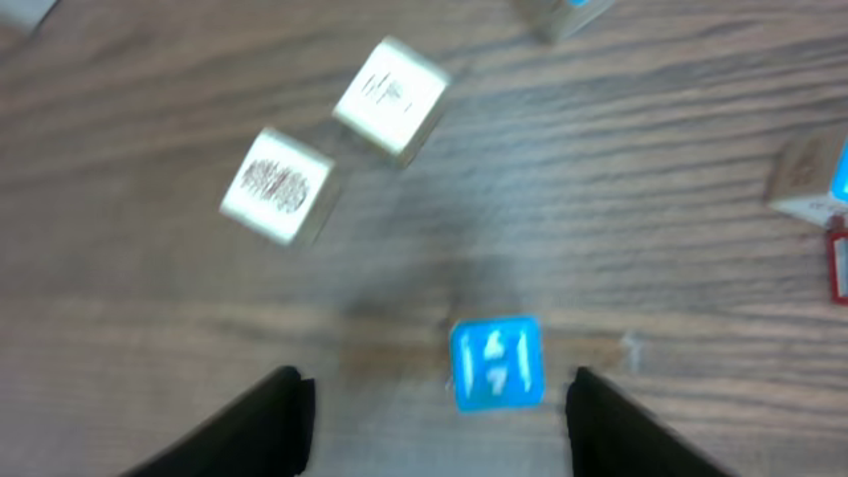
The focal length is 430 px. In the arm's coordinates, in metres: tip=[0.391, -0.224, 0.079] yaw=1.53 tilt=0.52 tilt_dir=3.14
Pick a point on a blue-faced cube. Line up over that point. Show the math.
Blue-faced cube: at (496, 345)
Spot straight below the gripper: (426, 334)
Error right in the picture ≈ 0.025 m
Error up in the picture ≈ 0.001 m
Picture right, in the arm's axes = (cos(yaw), sin(yaw)) = (cos(1.53), sin(1.53)) = (0.041, 0.999)
Picture up, in the arm's axes = (-sin(yaw), cos(yaw)) = (-0.999, 0.041)
Move = error right × picture right + error up × picture up = 0.025 × (0.041, 0.999) + 0.001 × (-0.999, 0.041) = (0.000, 0.025) m
New position = tip + move = (0.391, -0.224) + (0.000, 0.025) = (0.391, -0.199) m
Distance to move = √(0.000² + 0.025²) = 0.025 m
Lined up to begin with (within 0.02 m)? 0.025 ≥ 0.02, so no
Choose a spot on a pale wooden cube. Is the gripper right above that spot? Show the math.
Pale wooden cube: at (281, 196)
Spot straight below the gripper: (426, 334)
Error right in the picture ≈ -0.051 m
Error up in the picture ≈ 0.052 m
Picture right, in the arm's axes = (cos(yaw), sin(yaw)) = (cos(1.53), sin(1.53)) = (0.041, 0.999)
Picture up, in the arm's axes = (-sin(yaw), cos(yaw)) = (-0.999, 0.041)
Move = error right × picture right + error up × picture up = -0.051 × (0.041, 0.999) + 0.052 × (-0.999, 0.041) = (-0.054, -0.049) m
New position = tip + move = (0.391, -0.224) + (-0.054, -0.049) = (0.337, -0.273) m
Distance to move = √((-0.054)² + (-0.049)²) = 0.073 m
Lined up (within 0.02 m)? 0.073 ≥ 0.02, so no
